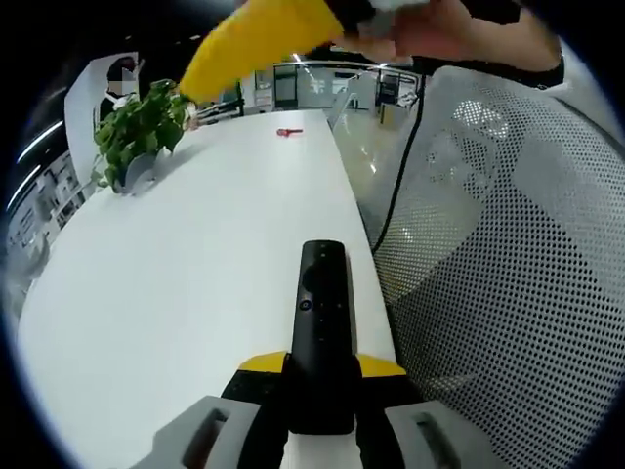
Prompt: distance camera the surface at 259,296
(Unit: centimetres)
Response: 15.6

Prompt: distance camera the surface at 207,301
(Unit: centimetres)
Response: 15.0

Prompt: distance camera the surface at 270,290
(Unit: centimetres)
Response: 16.1

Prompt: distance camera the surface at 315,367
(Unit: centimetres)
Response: 9.6

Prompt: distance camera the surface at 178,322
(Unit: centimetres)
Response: 13.4

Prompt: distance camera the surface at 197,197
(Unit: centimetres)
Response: 26.3

